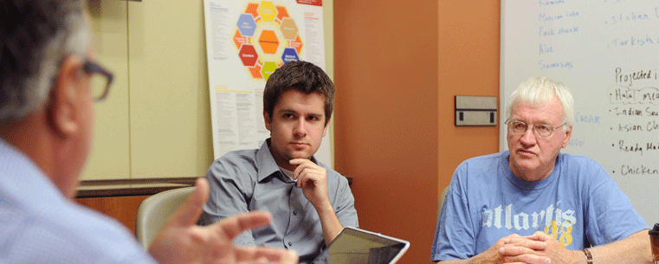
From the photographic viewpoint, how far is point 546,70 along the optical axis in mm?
2434

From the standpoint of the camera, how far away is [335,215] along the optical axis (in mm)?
1637

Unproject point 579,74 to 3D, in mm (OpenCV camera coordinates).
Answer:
(1094, -254, 2311)

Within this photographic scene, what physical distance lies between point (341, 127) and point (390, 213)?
0.67 metres

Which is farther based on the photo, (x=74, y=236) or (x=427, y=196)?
(x=427, y=196)

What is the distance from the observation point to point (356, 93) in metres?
3.13

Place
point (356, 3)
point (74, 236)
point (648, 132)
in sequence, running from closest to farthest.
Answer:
point (74, 236) < point (648, 132) < point (356, 3)

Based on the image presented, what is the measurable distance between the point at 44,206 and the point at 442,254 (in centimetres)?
135

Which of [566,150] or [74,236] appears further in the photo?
[566,150]

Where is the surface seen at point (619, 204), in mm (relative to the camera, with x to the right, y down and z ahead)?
(860, 216, 1568)

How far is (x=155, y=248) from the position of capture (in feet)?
1.87

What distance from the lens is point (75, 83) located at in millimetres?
460

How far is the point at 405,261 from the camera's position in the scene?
2.76m

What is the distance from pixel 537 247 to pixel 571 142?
1.14m

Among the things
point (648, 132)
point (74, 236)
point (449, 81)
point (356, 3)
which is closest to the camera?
point (74, 236)

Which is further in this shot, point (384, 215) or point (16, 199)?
point (384, 215)

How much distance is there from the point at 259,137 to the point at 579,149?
159 centimetres

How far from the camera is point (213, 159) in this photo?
288 centimetres

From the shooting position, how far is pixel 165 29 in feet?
9.05

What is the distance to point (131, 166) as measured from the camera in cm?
269

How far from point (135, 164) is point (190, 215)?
7.46ft

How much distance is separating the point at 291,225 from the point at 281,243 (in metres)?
0.07

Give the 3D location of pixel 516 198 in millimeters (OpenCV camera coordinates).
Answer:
(580, 207, 1641)
